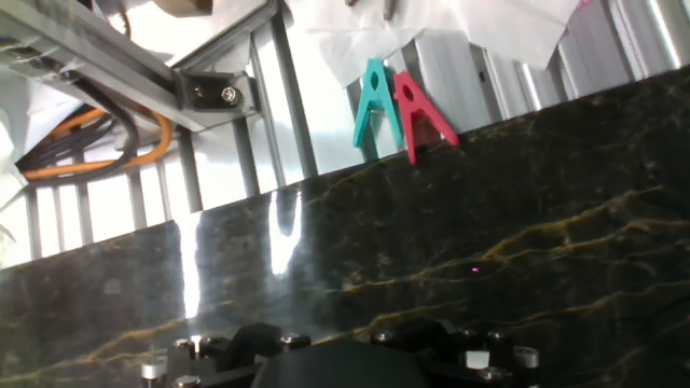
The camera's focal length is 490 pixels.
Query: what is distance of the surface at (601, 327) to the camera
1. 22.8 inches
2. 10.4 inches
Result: 2. 10.4 inches
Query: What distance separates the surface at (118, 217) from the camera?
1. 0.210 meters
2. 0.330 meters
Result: 2. 0.330 meters
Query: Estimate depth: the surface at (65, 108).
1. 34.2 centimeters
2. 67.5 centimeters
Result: 1. 34.2 centimeters
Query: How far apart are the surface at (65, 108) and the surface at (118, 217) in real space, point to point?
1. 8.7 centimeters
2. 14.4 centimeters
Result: 1. 8.7 centimeters
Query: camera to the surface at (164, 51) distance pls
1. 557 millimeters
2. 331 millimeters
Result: 2. 331 millimeters
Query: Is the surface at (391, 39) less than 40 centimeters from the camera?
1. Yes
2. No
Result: 1. Yes
